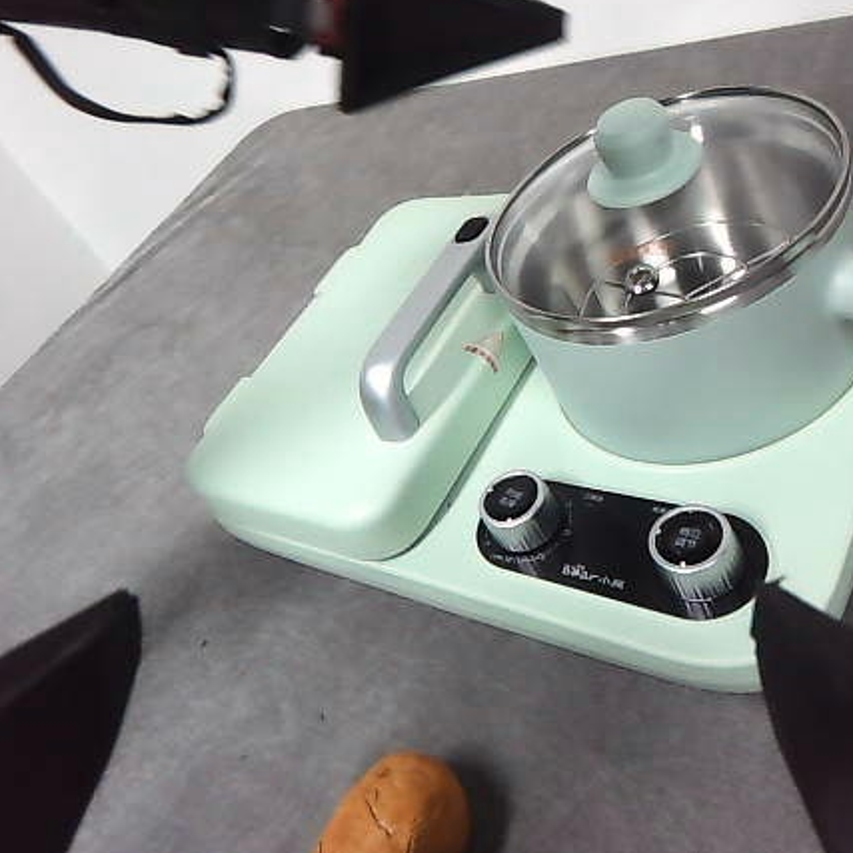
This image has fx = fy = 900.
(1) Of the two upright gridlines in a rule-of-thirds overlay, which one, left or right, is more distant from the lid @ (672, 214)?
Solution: left
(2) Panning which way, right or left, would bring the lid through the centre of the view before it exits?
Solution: right
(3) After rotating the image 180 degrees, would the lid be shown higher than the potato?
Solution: no
